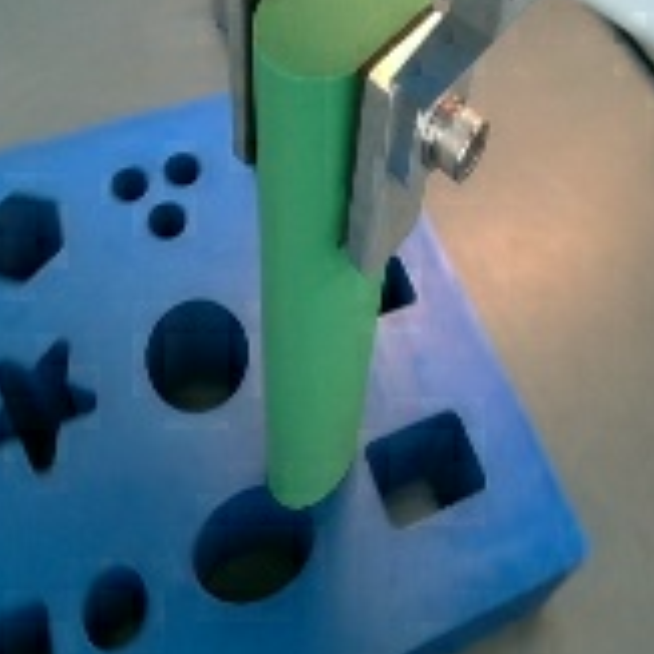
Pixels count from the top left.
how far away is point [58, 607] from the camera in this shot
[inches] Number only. 8.3
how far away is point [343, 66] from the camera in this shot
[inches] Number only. 4.6
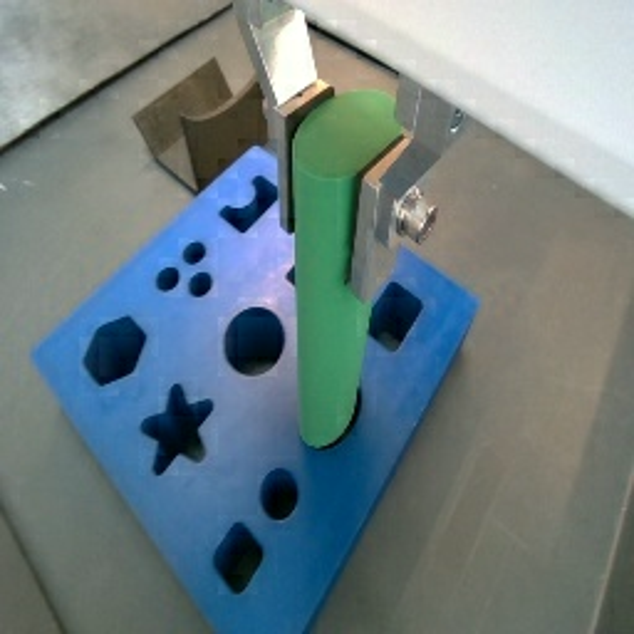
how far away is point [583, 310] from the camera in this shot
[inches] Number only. 13.2
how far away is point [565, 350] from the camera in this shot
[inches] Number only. 12.6
